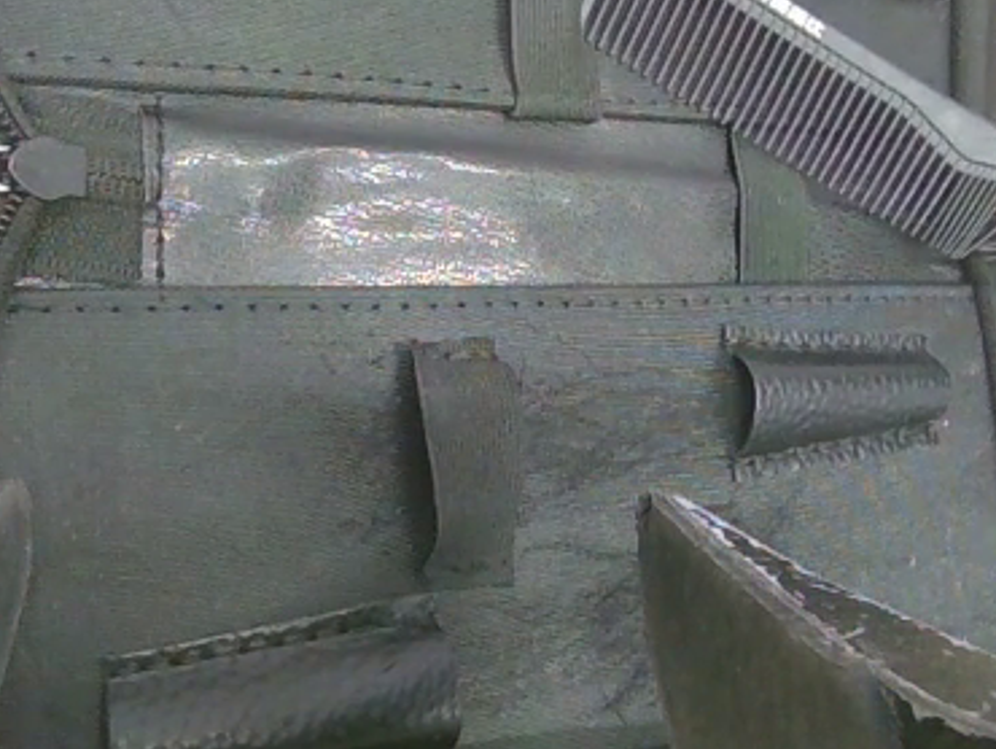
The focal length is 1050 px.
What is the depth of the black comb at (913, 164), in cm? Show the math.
Physical size: about 2.8 cm
Endpoints: (883, 217), (951, 101)
Size in pixels = sqrt((951 - 883)^2 + (217 - 101)^2) = 134 px
Depth = focal length * physical size / size in pixels = 1050 * 2.8 / 134 = 21.9 cm
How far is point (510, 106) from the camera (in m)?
0.186
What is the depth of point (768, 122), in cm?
20.9
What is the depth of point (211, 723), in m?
0.154
